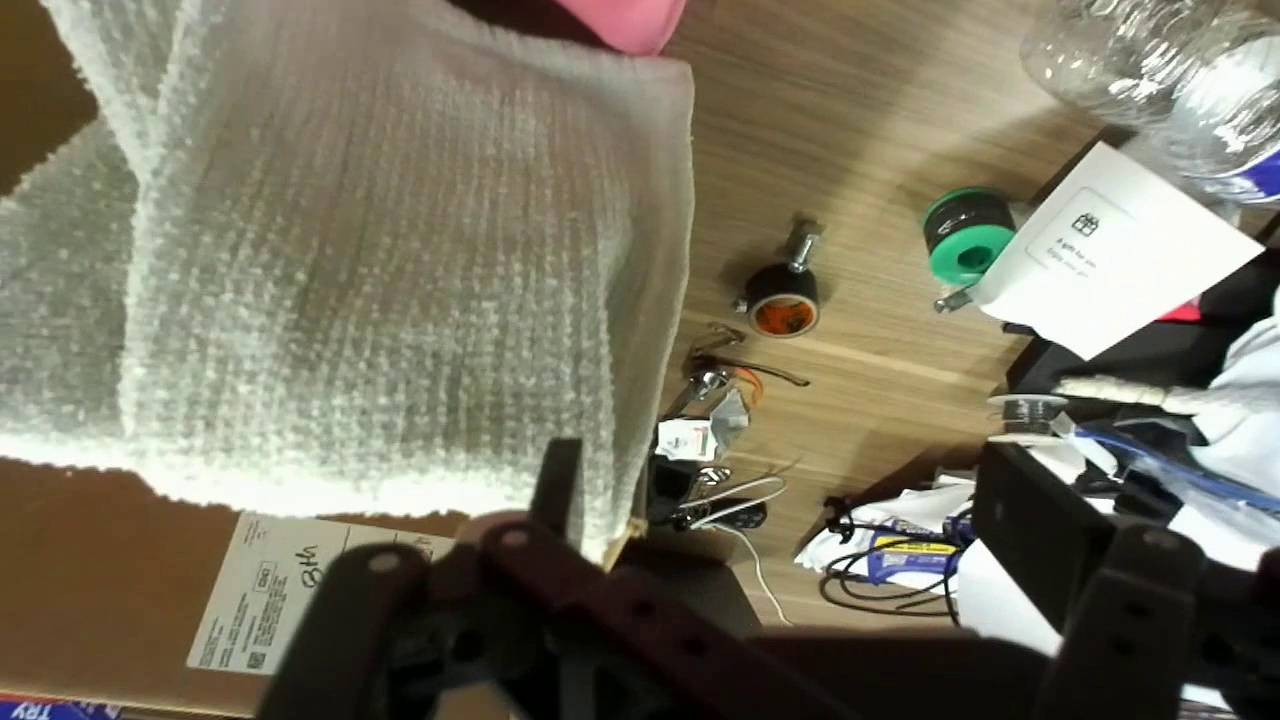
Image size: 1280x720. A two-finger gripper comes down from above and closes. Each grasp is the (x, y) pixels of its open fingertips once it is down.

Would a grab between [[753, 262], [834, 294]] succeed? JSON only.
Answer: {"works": true}

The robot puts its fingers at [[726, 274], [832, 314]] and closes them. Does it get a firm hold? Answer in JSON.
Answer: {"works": true}

